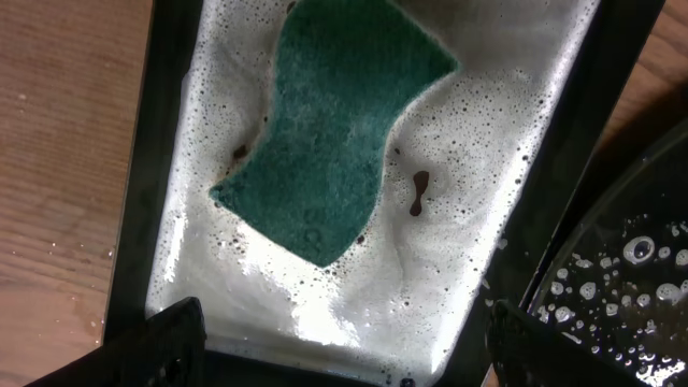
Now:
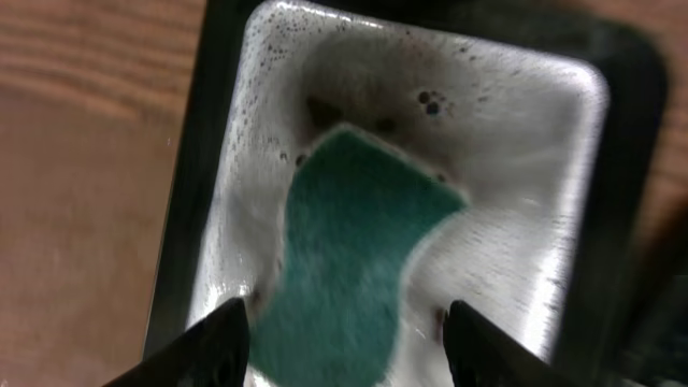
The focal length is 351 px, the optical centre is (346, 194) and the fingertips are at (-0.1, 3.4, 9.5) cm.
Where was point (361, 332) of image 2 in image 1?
[342, 182]
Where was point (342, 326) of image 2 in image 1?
[325, 174]
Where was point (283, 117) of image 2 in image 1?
out of view
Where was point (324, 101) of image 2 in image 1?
out of view
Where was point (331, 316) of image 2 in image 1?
[315, 164]
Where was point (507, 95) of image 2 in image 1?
out of view
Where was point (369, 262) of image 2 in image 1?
[357, 116]
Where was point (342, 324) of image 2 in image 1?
[325, 172]
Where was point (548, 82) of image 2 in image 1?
out of view
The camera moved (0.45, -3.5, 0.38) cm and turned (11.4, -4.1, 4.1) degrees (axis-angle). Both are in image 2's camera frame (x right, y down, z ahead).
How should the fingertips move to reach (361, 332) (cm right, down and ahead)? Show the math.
In image 1: (342, 182)
Lens distortion: small
Corrected for the turn = (342, 182) rotated by (-11.4, 4.1, -4.1) degrees = (369, 252)
Shift in y = 252 − 332 = -80 px
Pixels from centre = 252 − 194 = 58 px
Depth = (focal length × move down − pixels from centre × move ahead) ÷ shift = (351 × (-3.5) − 58 × 0.38) ÷ (-80) = (-1228.5 − 22.04) ÷ (-80) = -1250.54 ÷ (-80) = 15.6 cm
Right of the camera = (x − centre x) × depth ÷ focal length = (361 − 346) × 15.6 ÷ 351 = 0.7 cm
Down from the camera = (y − centre y) × depth ÷ focal length = (332 − 194) × 15.6 ÷ 351 = 6.1 cm
From the fingertips = (right, down, depth) − fingertips = (0.7, 6.1, 15.6) − (-0.1, 3.4, 9.5) = (0.8, 2.7, 6.1) cm
Between the fingers? no
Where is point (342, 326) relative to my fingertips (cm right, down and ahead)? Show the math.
In image 1: (325, 174)
Lens distortion: small
Corrected for the turn = (325, 174) rotated by (-11.4, 4.1, -4.1) degrees = (351, 245)
Shift in y = 245 − 326 = -81 px
Pixels from centre = 245 − 194 = 51 px
Depth = (focal length × move down − pixels from centre × move ahead) ÷ shift = (351 × (-3.5) − 51 × 0.38) ÷ (-81) = (-1228.5 − 19.38) ÷ (-81) = -1247.88 ÷ (-81) = 15.4 cm
Right of the camera = (x − centre x) × depth ÷ focal length = (342 − 346) × 15.4 ÷ 351 = -0.2 cm
Down from the camera = (y − centre y) × depth ÷ focal length = (326 − 194) × 15.4 ÷ 351 = 5.8 cm
From the fingertips = (right, down, depth) − fingertips = (-0.2, 5.8, 15.4) − (-0.1, 3.4, 9.5) = (-0.1, 2.4, 5.9) cm
Between the fingers? no
